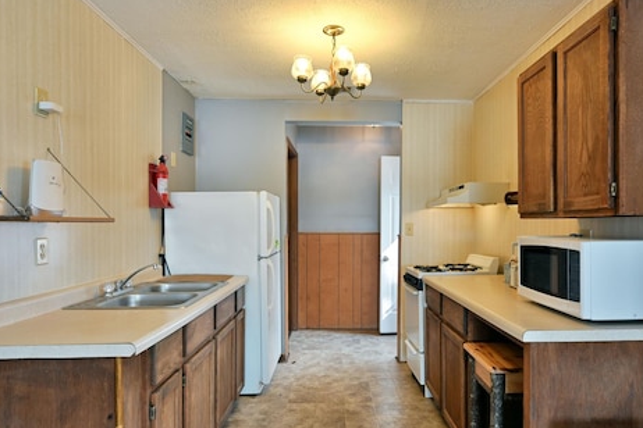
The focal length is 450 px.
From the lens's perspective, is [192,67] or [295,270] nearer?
[192,67]

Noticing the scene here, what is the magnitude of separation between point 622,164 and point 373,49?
1763 millimetres

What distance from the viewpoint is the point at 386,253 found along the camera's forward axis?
490cm

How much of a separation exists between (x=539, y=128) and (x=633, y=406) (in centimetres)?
127

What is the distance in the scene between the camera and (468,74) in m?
3.35

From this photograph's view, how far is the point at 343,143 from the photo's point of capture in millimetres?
5312

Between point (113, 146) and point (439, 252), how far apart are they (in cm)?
271

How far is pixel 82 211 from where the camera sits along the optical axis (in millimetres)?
2300

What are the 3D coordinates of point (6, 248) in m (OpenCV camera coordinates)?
(-1.19, 0.13, 1.79)

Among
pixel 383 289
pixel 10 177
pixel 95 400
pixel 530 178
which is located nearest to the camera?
pixel 95 400

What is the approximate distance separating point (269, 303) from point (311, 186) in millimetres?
2134

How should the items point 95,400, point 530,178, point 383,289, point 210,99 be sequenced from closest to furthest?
point 95,400 < point 530,178 < point 210,99 < point 383,289

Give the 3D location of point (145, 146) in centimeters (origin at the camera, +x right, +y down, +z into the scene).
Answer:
(-116, -44, 309)

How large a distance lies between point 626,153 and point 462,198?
1655 mm

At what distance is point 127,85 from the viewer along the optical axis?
2.83 meters

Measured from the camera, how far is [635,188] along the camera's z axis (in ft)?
5.09

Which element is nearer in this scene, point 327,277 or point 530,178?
point 530,178

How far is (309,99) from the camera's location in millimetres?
4052

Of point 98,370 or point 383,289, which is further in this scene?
point 383,289

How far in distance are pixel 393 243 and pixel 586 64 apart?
11.0ft

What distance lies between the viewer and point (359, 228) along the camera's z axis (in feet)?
17.3

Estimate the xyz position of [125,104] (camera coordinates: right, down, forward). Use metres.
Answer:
(-1.16, -0.65, 2.81)

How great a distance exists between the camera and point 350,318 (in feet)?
17.1
